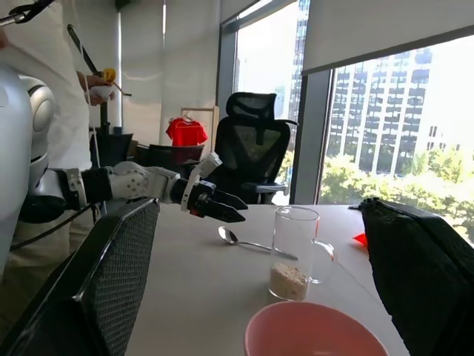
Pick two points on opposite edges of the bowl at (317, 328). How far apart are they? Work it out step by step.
Real span ≈ 12.9 cm
Edges: (246, 328), (366, 328)
Apparent span = 366 − 246 = 120 px
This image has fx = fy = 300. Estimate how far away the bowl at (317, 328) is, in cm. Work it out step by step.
Distance from the camera = focal length × real span / apparent span = 300 × 12.9 / 120 = 32.2 cm
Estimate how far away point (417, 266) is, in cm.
7.0
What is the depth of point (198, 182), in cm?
51.9
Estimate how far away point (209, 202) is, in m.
0.511
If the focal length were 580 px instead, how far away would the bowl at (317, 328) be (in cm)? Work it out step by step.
Distance from the camera = focal length × real span / apparent span = 580 × 12.9 / 120 = 62.4 cm
